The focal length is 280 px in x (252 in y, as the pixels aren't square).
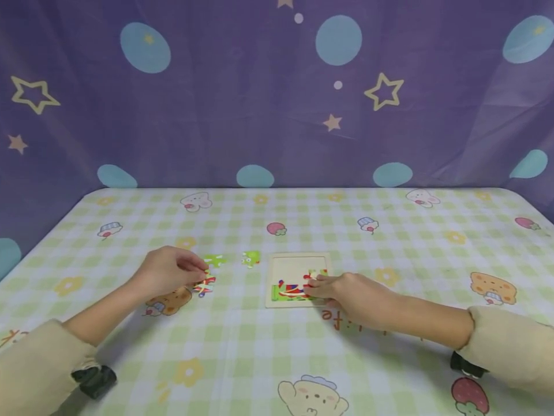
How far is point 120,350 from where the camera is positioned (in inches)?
14.44

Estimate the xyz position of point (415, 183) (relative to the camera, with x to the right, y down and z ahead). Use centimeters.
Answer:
(32.4, -6.4, 62.2)

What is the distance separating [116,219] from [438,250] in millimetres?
625

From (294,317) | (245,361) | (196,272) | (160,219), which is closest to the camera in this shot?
(245,361)

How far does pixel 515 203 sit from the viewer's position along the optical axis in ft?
1.887

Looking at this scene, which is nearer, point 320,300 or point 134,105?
point 320,300

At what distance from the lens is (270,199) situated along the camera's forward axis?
2.018ft

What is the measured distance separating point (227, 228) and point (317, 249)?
0.182m

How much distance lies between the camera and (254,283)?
0.439 m

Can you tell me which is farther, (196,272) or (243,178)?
(243,178)

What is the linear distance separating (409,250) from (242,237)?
1.011 ft

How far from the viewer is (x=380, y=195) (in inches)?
24.26

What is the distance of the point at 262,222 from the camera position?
55.8cm

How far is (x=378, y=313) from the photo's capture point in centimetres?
30.5

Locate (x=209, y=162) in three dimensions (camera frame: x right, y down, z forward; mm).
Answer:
(-143, -109, 601)

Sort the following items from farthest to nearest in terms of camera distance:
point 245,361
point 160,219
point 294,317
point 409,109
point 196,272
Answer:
point 160,219 → point 409,109 → point 196,272 → point 294,317 → point 245,361

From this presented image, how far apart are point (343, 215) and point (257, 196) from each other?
0.197 m

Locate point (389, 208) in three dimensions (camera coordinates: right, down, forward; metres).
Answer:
(0.244, 0.002, 0.580)

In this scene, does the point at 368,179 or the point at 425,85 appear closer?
the point at 425,85

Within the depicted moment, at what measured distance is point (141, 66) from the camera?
451mm

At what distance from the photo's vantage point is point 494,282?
1.387 ft

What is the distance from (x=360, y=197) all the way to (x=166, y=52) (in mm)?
468

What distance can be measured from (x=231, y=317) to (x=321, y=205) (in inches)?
12.27
